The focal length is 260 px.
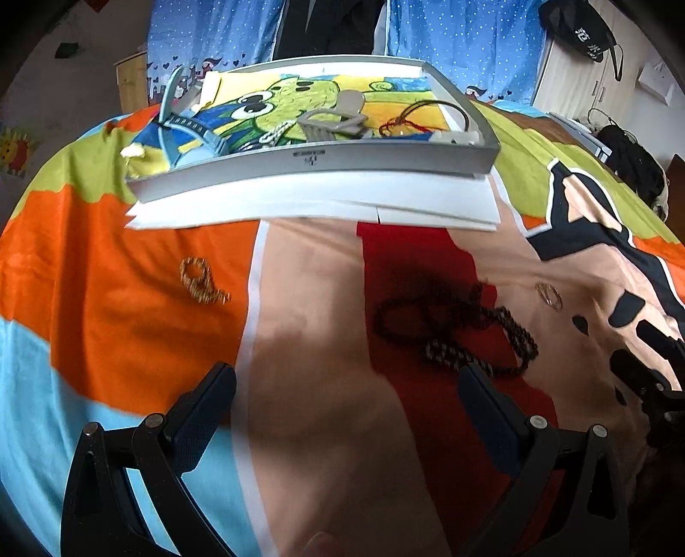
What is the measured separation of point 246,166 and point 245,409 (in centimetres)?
17.0

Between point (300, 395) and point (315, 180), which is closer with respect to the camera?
point (300, 395)

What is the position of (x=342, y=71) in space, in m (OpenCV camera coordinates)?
(-0.003, -0.314, 0.285)

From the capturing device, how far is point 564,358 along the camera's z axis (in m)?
0.15

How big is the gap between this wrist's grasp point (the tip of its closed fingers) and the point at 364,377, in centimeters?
2.3

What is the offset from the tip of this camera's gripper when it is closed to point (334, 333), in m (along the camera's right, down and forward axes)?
(-0.006, -0.006, 0.037)

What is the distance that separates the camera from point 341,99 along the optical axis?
0.596ft

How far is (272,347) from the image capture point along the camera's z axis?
154 mm

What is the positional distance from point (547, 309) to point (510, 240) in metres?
0.08

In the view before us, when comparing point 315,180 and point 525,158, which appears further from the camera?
point 525,158

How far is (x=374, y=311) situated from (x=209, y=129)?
20.6 cm

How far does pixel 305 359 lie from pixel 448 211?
0.17 meters

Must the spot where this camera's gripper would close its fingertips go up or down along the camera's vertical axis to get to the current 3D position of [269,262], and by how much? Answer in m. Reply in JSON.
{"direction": "up", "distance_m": 0.054}

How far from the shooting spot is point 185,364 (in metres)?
0.11

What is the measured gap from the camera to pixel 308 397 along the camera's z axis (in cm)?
12.0

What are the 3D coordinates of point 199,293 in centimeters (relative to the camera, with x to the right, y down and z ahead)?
(-10.1, 0.3, 16.5)

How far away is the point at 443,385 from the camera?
144 mm

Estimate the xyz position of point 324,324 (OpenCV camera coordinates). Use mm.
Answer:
(-12, 23, 169)

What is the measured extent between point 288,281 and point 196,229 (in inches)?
3.72

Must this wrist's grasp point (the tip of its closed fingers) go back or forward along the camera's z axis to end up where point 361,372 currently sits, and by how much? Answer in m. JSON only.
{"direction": "forward", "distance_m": 0.020}

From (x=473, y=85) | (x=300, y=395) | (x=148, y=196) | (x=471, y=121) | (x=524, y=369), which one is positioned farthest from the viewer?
(x=473, y=85)

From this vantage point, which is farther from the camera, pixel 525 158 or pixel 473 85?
pixel 473 85

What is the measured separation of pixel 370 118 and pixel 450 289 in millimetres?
193

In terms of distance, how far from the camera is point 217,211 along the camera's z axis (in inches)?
7.39

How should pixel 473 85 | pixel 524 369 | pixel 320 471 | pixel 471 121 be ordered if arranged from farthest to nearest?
pixel 473 85 > pixel 471 121 > pixel 524 369 > pixel 320 471

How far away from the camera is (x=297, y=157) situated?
0.581 ft

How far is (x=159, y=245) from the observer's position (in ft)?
0.55
